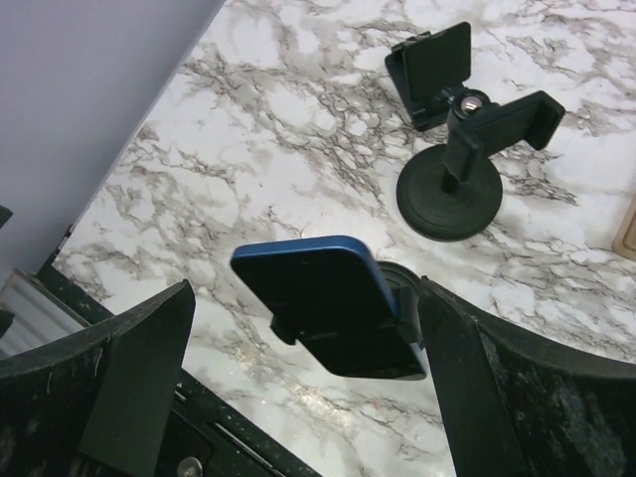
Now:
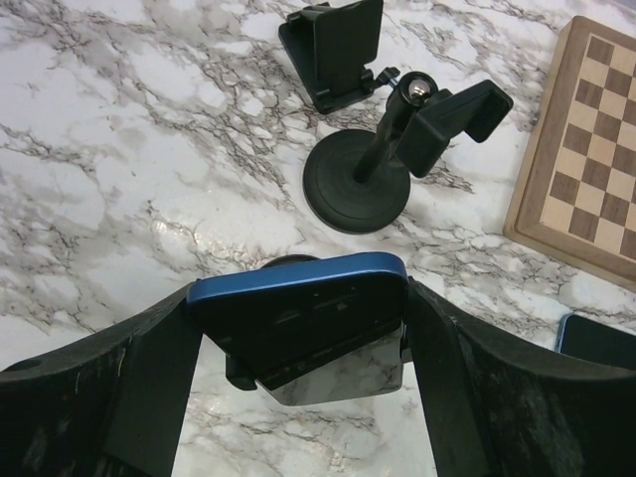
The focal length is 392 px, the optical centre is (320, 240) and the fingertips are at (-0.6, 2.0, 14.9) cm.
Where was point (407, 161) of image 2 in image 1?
[451, 169]
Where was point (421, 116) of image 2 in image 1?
[459, 128]
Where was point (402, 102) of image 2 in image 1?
[455, 118]
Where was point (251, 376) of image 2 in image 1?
[293, 335]
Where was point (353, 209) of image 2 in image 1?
[439, 217]
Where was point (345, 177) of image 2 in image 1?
[433, 187]
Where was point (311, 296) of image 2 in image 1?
[302, 264]
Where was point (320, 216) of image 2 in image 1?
[409, 223]
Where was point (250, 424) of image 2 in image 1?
[332, 399]
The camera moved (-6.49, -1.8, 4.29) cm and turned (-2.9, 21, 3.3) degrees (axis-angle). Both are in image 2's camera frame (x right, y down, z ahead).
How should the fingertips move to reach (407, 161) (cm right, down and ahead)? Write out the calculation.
In image 1: (451, 169)
Lens distortion: small
Corrected for the turn = (451, 169) rotated by (2.9, -21, -3.3) degrees = (299, 149)
Parallax in x = 299 − 407 = -108 px
Pixels from centre = 299 − 320 = -21 px
Depth = (focal length × move right − pixels from centre × move ahead) / parallax = (392 × (-6.49) − (-21) × 4.29) / (-108) = (-2544.08 − (-90.09)) / (-108) = -2453.99 / (-108) = 22.7 cm
Right of the camera = (x − centre x) × depth / focal length = (407 − 320) × 22.7 / 392 = 5.0 cm
Down from the camera = (y − centre y) × depth / focal length = (161 − 240) × 22.7 / 392 = -4.6 cm
From the fingertips = (right, down, depth) − fingertips = (5.0, -4.6, 22.7) − (-0.6, 2.0, 14.9) = (5.6, -6.6, 7.8) cm
Between the fingers? no
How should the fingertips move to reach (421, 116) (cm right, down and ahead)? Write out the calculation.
In image 1: (459, 128)
Lens distortion: small
Corrected for the turn = (459, 128) rotated by (2.9, -21, -3.3) degrees = (304, 109)
Parallax in x = 304 − 421 = -117 px
Pixels from centre = 304 − 320 = -16 px
Depth = (focal length × move right − pixels from centre × move ahead) / parallax = (392 × (-6.49) − (-16) × 4.29) / (-117) = (-2544.08 − (-68.64)) / (-117) = -2475.44 / (-117) = 21.2 cm
Right of the camera = (x − centre x) × depth / focal length = (421 − 320) × 21.2 / 392 = 5.5 cm
Down from the camera = (y − centre y) × depth / focal length = (116 − 240) × 21.2 / 392 = -6.7 cm
From the fingertips = (right, down, depth) − fingertips = (5.5, -6.7, 21.2) − (-0.6, 2.0, 14.9) = (6.1, -8.7, 6.3) cm
Between the fingers? no
